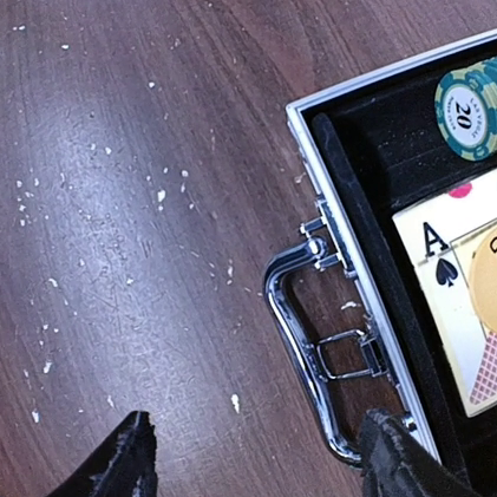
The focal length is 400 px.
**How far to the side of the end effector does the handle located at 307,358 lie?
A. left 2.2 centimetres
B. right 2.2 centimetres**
B

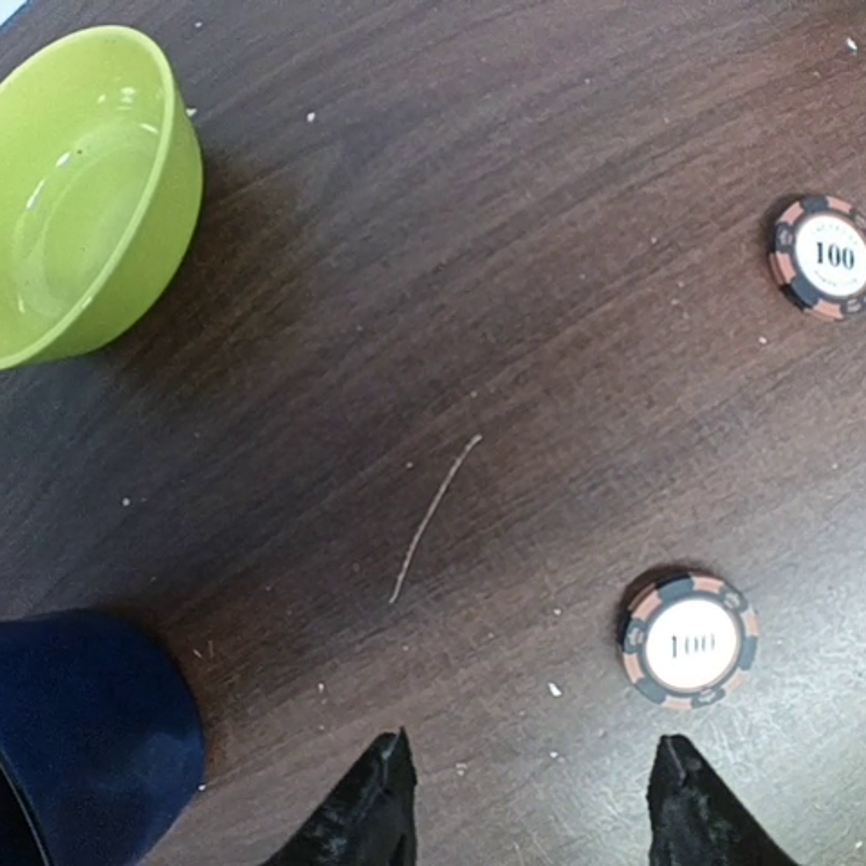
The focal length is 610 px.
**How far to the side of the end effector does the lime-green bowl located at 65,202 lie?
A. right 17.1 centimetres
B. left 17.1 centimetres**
B

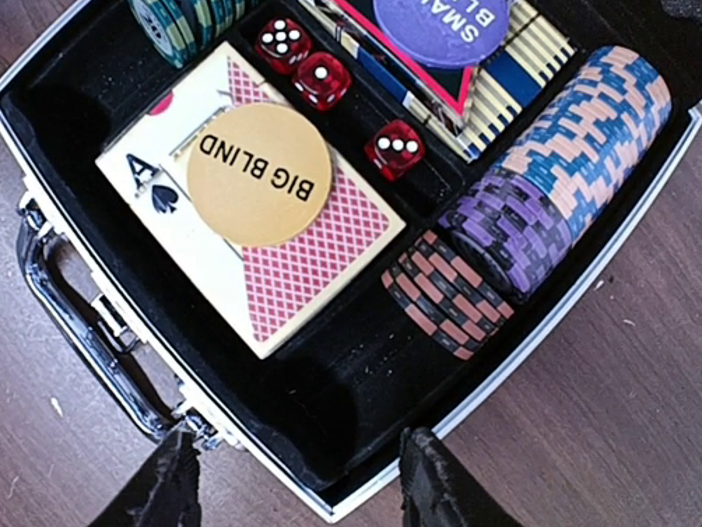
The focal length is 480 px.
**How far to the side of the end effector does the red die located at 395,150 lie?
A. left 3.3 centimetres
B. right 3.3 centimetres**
B

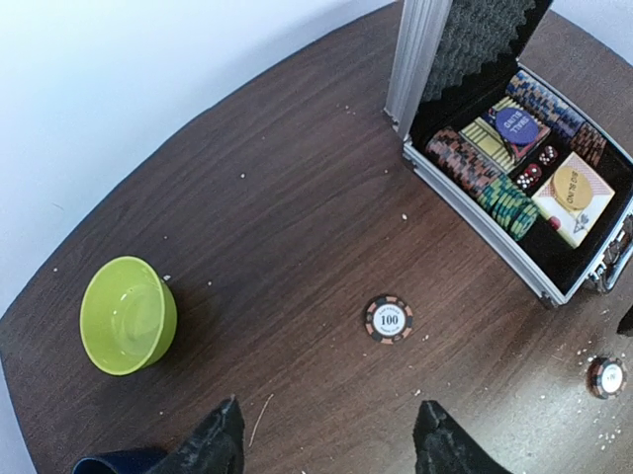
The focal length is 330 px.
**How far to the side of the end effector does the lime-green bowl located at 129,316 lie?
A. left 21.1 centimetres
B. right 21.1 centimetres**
A

